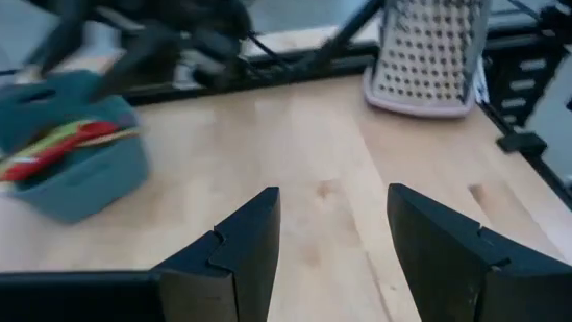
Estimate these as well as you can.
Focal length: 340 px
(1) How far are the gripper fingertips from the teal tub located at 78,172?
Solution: 33.0 cm
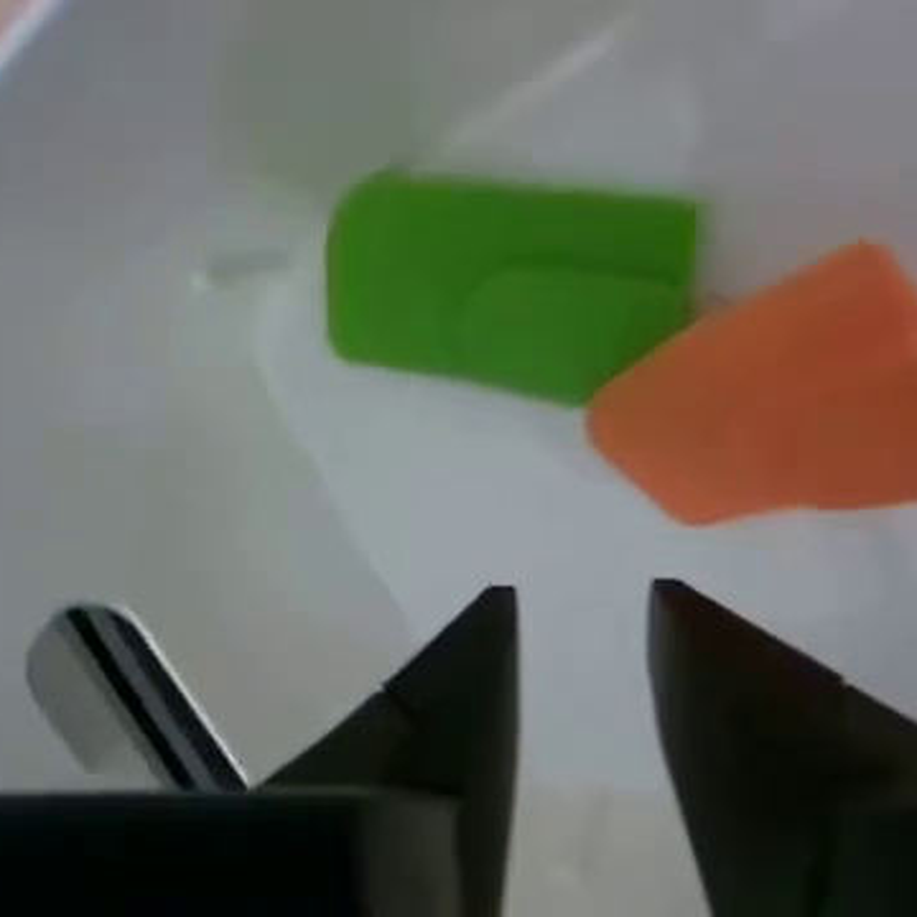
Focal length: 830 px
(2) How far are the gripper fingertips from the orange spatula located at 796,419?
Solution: 4.4 cm
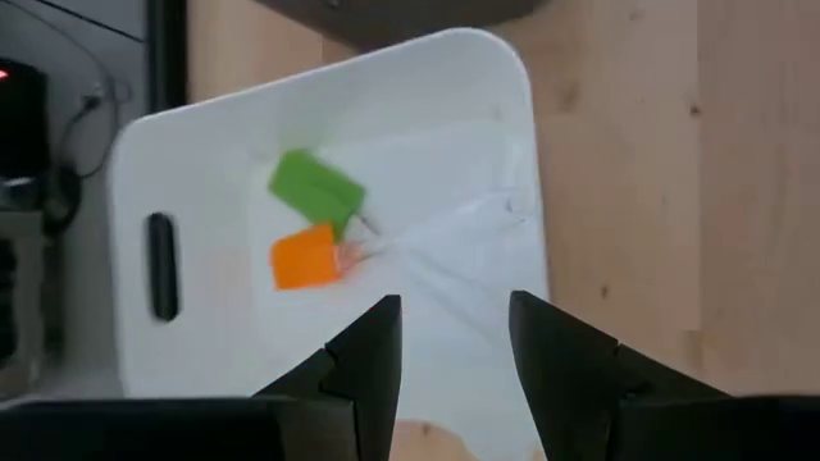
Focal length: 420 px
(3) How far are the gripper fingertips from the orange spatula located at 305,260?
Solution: 16.0 cm
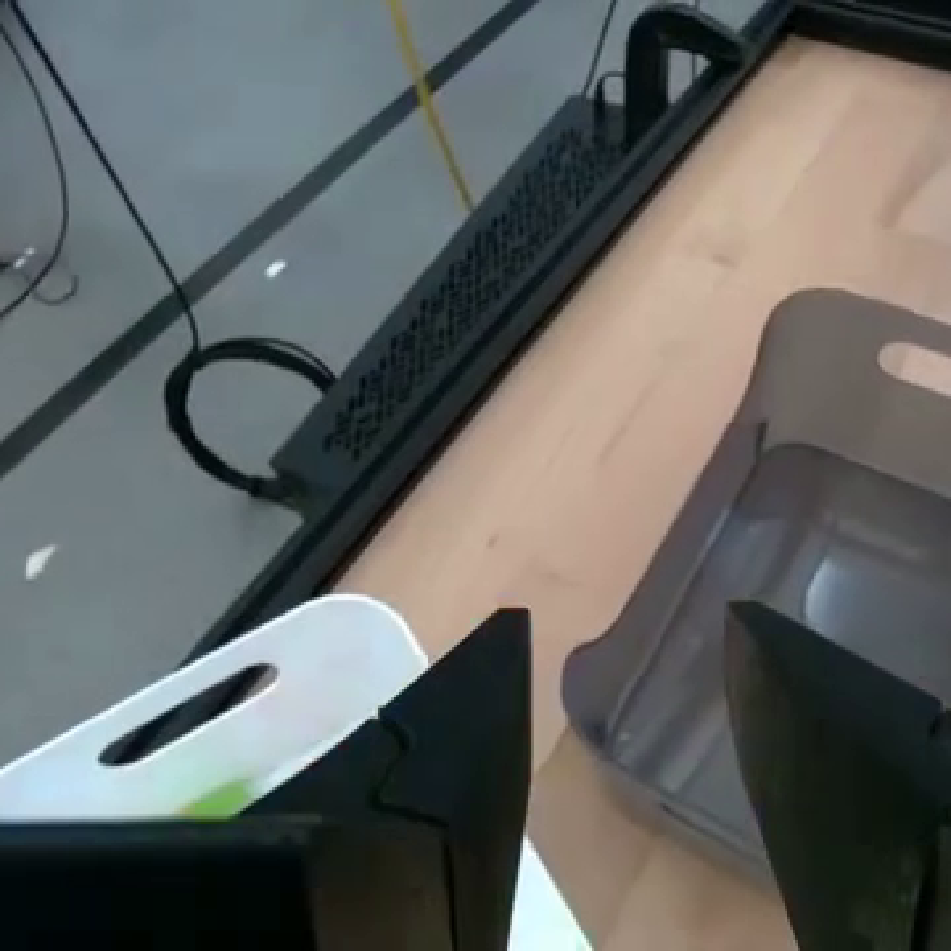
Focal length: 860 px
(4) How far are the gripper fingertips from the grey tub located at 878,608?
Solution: 25.6 cm
